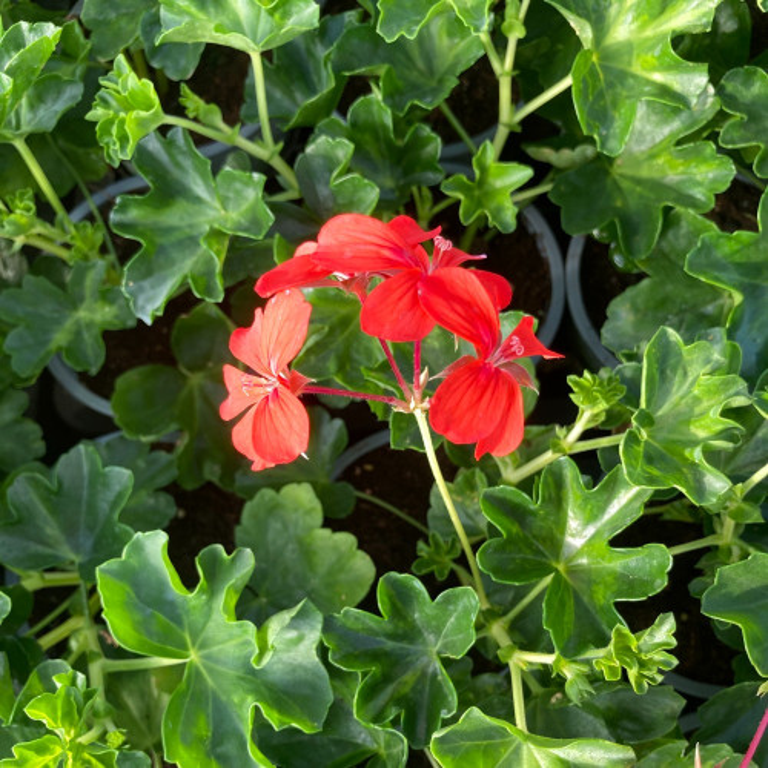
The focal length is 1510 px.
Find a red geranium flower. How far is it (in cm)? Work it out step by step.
Pixel: (386, 260)
Endpoints: (263, 275), (509, 291)
Apparent size = √((509 − 263)² + (291 − 275)²) = 247 px
Actual size ≈ 7.7 cm
Distance from the camera = focal length × actual size / apparent size = 1510 × 7.7 / 247 = 47.1 cm
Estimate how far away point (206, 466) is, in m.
0.715
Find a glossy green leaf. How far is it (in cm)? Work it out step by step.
Pixel: (573, 552)
Endpoints: (506, 487), (622, 622)
Apparent size = √((622 − 506)² + (622 − 487)²) = 178 px
Actual size ≈ 6.5 cm
Distance from the camera = focal length × actual size / apparent size = 1510 × 6.5 / 178 = 55.1 cm
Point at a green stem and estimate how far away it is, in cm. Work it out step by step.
Pixel: (450, 507)
Endpoints: (415, 410), (487, 607)
Apparent size = √((487 − 415)² + (607 − 410)²) = 210 px
Actual size ≈ 7.0 cm
Distance from the camera = focal length × actual size / apparent size = 1510 × 7.0 / 210 = 50.3 cm
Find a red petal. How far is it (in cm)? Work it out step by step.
Pixel: (363, 246)
Endpoints: (318, 240), (424, 255)
Apparent size = √((424 − 318)² + (255 − 240)²) = 107 px
Actual size ≈ 3.4 cm
Distance from the camera = focal length × actual size / apparent size = 1510 × 3.4 / 107 = 48.0 cm
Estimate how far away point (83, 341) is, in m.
0.682
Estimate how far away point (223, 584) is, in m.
0.543
